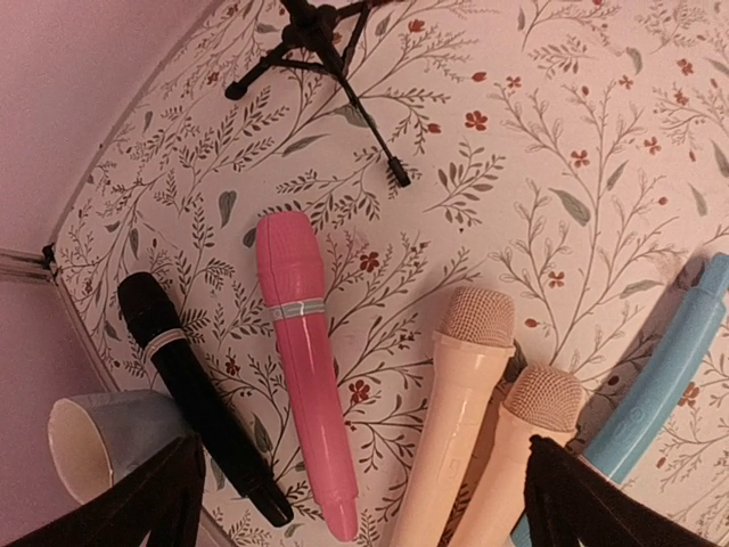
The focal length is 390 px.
Operator: How far is the surface at (150, 165) from where the picture was taken?
Robot: ~34.6cm
Operator: How far is the surface at (93, 465) from where the picture was taken?
Robot: ~22.5cm
Operator: How far is the surface at (383, 193) from where the picture was taken?
Robot: ~27.2cm
Operator: How far is the surface at (638, 50) from where the picture was taken?
Robot: ~22.4cm
Operator: How far is the surface at (89, 468) from where the picture was taken?
Robot: ~22.0cm
